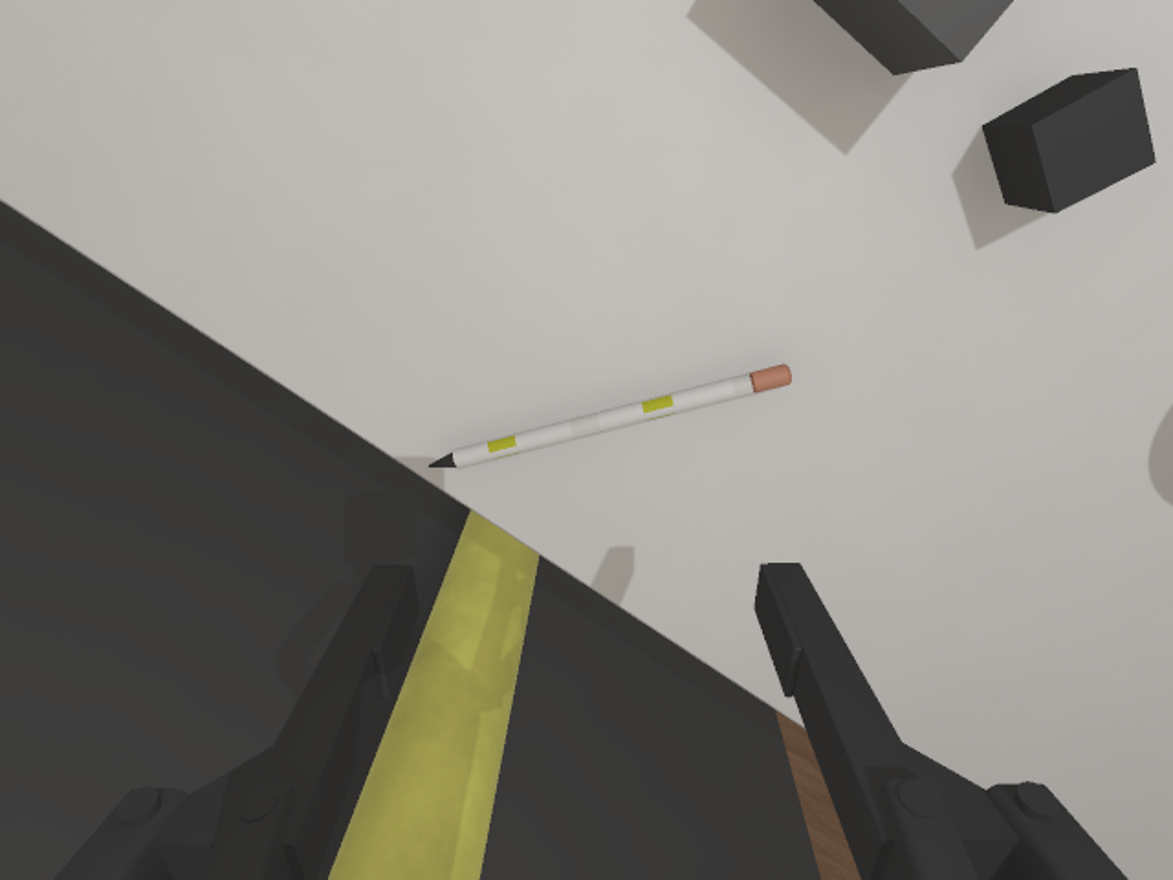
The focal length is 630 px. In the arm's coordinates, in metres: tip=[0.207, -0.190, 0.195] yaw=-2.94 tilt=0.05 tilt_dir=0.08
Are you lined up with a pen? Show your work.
Pen: at (618, 417)
Going straight down, the gripper lands at: (599, 405)
Error right in the picture ≈ 0.007 m
Error up in the picture ≈ -0.001 m
Picture right, in the arm's axes = (cos(yaw), sin(yaw)) = (cos(-2.94), sin(-2.94)) = (-0.980, -0.200)
Picture up, in the arm's axes = (-sin(yaw), cos(yaw)) = (0.200, -0.980)
Move = error right × picture right + error up × picture up = 0.007 × (-0.980, -0.200) + (-0.001) × (0.200, -0.980) = (-0.007, 0.000) m
Target = tip + move = (0.207, -0.190) + (-0.007, 0.000) = (0.200, -0.190) m
Distance to move = √((-0.007)² + 0.000²) = 0.007 m
Lined up (within 0.02 m)? 0.007 < 0.02, so yes
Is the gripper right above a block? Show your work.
Block: at (1071, 140)
Going straight down, the gripper lands at: (599, 405)
Error right in the picture ≈ 0.116 m
Error up in the picture ≈ 0.081 m
Picture right, in the arm's axes = (cos(yaw), sin(yaw)) = (cos(-2.94), sin(-2.94)) = (-0.980, -0.200)
Picture up, in the arm's axes = (-sin(yaw), cos(yaw)) = (0.200, -0.980)
Move = error right × picture right + error up × picture up = 0.116 × (-0.980, -0.200) + 0.081 × (0.200, -0.980) = (-0.097, -0.103) m
Target = tip + move = (0.207, -0.190) + (-0.097, -0.103) = (0.110, -0.293) m
Distance to move = √((-0.097)² + (-0.103)²) = 0.141 m
Lined up (within 0.02 m)? 0.141 ≥ 0.02, so no
